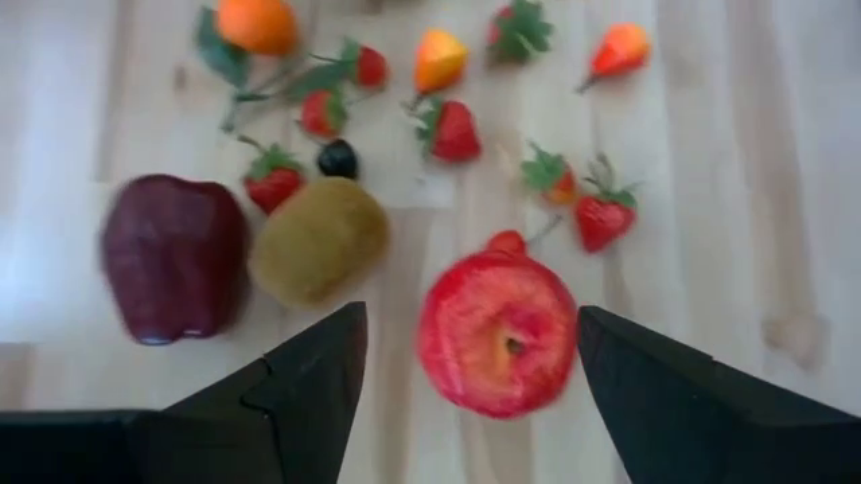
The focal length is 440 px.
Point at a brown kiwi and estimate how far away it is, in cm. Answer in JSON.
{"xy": [319, 241], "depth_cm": 20.4}
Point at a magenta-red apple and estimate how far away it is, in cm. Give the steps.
Pixel: (494, 334)
Edge pixels: (442, 274), (556, 397)
Size in pixels = √((556 - 442)² + (397 - 274)²) = 168 px
Actual size ≈ 7.1 cm
Distance from the camera = focal length × actual size / size in pixels = 440 × 7.1 / 168 = 18.6 cm
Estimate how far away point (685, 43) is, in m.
0.276
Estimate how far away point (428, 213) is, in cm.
25.8
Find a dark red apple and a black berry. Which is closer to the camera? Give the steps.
Dark red apple: at (171, 258), depth ≈ 19.7 cm
Black berry: at (338, 159), depth ≈ 24.3 cm
Compare the depths: 19.7 < 24.3
Answer: dark red apple
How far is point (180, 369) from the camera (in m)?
0.244
